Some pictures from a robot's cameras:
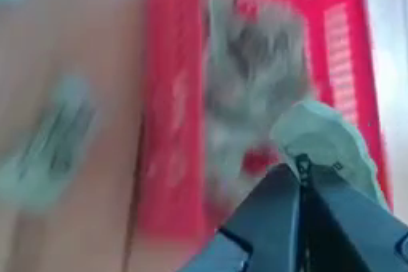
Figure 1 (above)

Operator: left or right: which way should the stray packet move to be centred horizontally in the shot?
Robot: Right
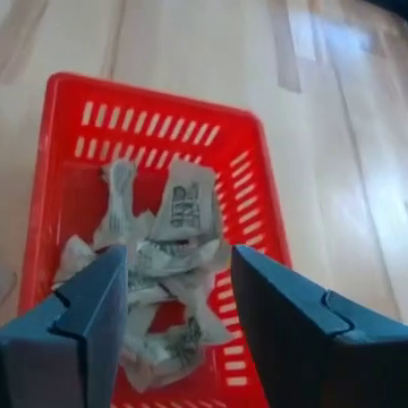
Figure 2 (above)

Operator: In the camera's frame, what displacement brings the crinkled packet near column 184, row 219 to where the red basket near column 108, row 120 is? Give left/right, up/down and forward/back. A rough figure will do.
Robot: Left 4 cm, up 5 cm, back 1 cm
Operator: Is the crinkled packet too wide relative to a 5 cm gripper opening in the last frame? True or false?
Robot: False
